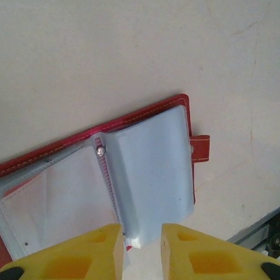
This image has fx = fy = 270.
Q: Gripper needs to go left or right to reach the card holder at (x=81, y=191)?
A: left
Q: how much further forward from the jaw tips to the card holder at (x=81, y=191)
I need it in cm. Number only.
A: 6.2
